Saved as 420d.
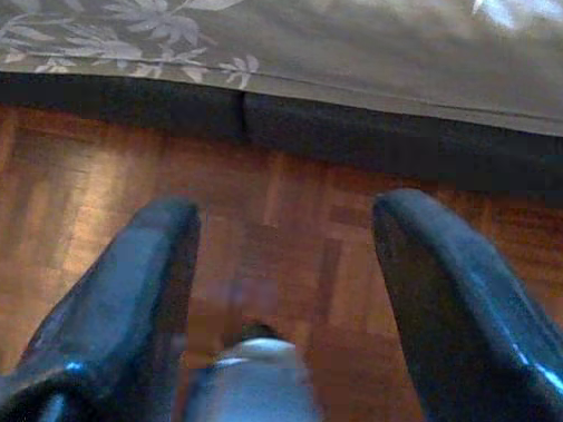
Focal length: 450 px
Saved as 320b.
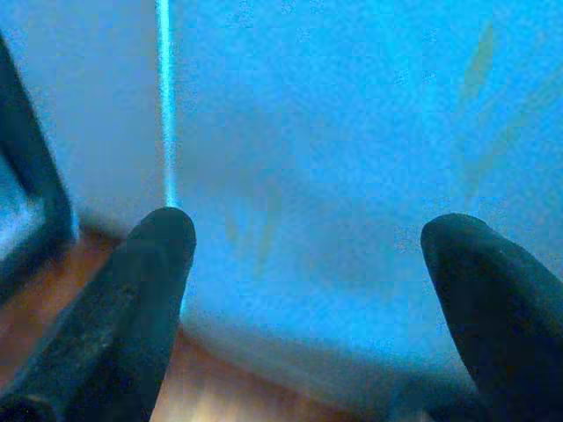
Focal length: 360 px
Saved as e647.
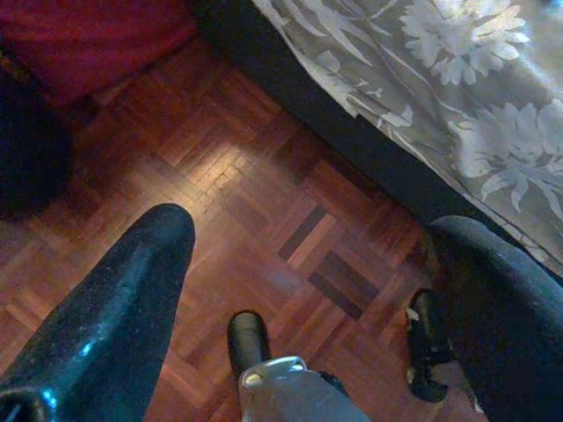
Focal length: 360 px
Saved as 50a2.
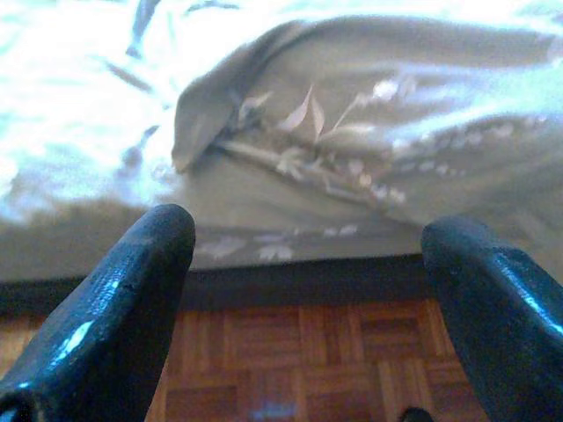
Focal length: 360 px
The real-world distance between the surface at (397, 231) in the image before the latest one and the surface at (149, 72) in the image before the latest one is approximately 57 centimetres.
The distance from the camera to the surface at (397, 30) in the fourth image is 27 centimetres.
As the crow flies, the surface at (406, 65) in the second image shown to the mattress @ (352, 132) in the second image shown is 6 centimetres.
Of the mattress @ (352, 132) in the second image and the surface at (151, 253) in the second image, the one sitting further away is the mattress @ (352, 132) in the second image.
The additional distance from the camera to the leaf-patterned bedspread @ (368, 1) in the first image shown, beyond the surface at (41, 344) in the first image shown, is 26 centimetres.
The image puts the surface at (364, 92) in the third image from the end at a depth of 26 centimetres.
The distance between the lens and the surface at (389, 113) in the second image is 26 centimetres.
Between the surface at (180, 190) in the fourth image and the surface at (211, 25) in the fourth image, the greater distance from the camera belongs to the surface at (211, 25) in the fourth image.
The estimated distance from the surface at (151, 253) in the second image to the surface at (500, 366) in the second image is 7 centimetres.
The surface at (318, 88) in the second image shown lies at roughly 27 centimetres from the camera.
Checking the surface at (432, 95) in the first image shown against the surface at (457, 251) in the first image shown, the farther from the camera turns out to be the surface at (432, 95) in the first image shown.
